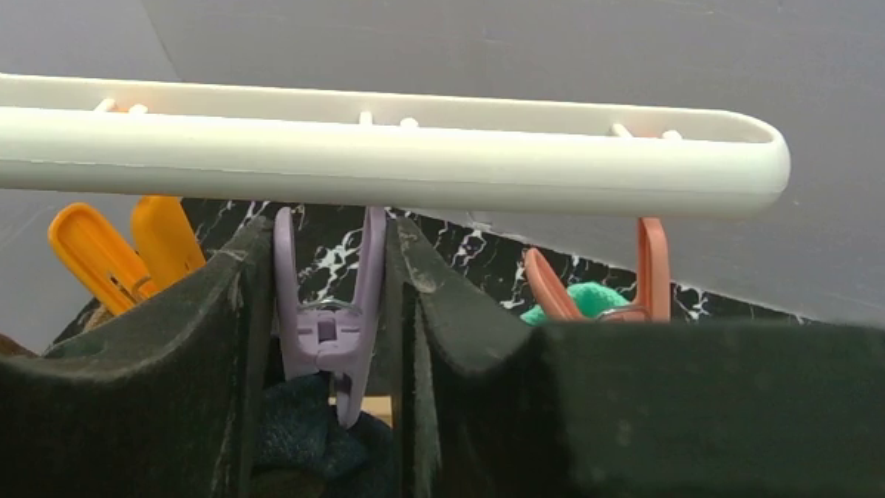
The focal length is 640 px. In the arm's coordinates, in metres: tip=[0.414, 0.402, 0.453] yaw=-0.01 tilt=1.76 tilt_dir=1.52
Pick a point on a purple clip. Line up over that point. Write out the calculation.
Purple clip: pixel (327, 345)
Where the gripper would land: (328, 231)
Error right in the image ≈ -0.009 m
Error up in the image ≈ -0.007 m
Image right, in the arm's axes = (cos(yaw), sin(yaw)) = (cos(-0.01), sin(-0.01)) = (1.000, -0.010)
Image up, in the arm's axes = (-sin(yaw), cos(yaw)) = (0.010, 1.000)
Move = error right × image right + error up × image up = -0.009 × (1.000, -0.010) + (-0.007) × (0.010, 1.000) = (-0.009, -0.007) m
New position = tip + move = (0.414, 0.402) + (-0.009, -0.007) = (0.405, 0.395) m
Length of the move = √((-0.009)² + (-0.007)²) = 0.011 m
Lined up to begin with (within 0.02 m)? 0.011 < 0.02, so yes
